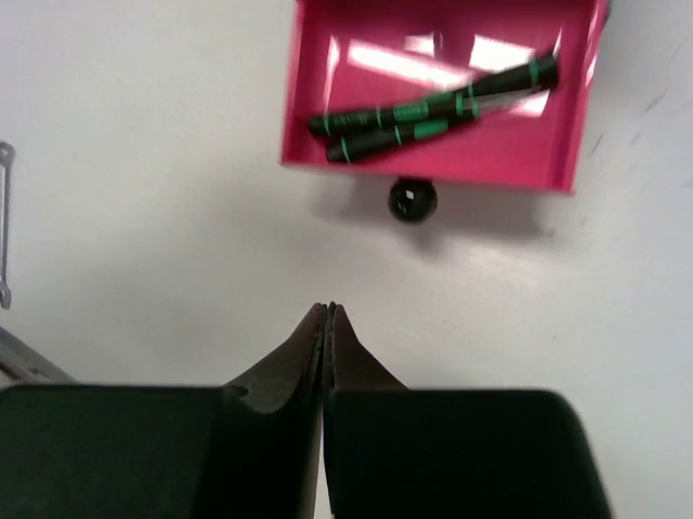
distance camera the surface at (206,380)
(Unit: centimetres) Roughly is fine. 37 cm
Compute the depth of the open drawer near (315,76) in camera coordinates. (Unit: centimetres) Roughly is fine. 28 cm
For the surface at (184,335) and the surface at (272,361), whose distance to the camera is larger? the surface at (184,335)
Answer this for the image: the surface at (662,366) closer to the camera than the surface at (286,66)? yes
